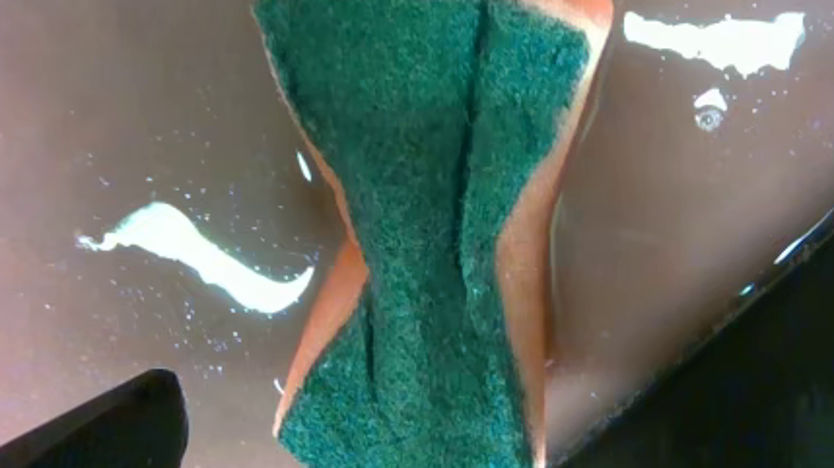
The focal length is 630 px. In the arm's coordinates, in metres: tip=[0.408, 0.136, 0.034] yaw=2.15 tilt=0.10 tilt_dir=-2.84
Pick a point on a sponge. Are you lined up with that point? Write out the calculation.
Sponge: at (432, 228)
Where the gripper would land: (485, 358)
Error right in the image ≈ -0.009 m
Error up in the image ≈ 0.025 m
Image right, in the arm's axes = (cos(yaw), sin(yaw)) = (cos(2.15), sin(2.15)) = (-0.547, 0.837)
Image up, in the arm's axes = (-sin(yaw), cos(yaw)) = (-0.837, -0.547)
Move = error right * image right + error up * image up = -0.009 * (-0.547, 0.837) + 0.025 * (-0.837, -0.547) = (-0.016, -0.021) m
Target = tip + move = (0.408, 0.136) + (-0.016, -0.021) = (0.392, 0.115) m
Length of the move = sqrt((-0.016)^2 + (-0.021)^2) = 0.026 m
Lined up (within 0.02 m)? 0.026 >= 0.02, so no
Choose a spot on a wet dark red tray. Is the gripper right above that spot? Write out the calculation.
Wet dark red tray: at (43, 63)
Where the gripper would land: (485, 358)
Error right in the image ≈ -0.078 m
Error up in the image ≈ 0.046 m
Image right, in the arm's axes = (cos(yaw), sin(yaw)) = (cos(2.15), sin(2.15)) = (-0.547, 0.837)
Image up, in the arm's axes = (-sin(yaw), cos(yaw)) = (-0.837, -0.547)
Move = error right * image right + error up * image up = -0.078 * (-0.547, 0.837) + 0.046 * (-0.837, -0.547) = (0.004, -0.090) m
Target = tip + move = (0.408, 0.136) + (0.004, -0.090) = (0.412, 0.046) m
Length of the move = sqrt(0.004^2 + (-0.090)^2) = 0.090 m
Lined up (within 0.02 m)? 0.090 >= 0.02, so no
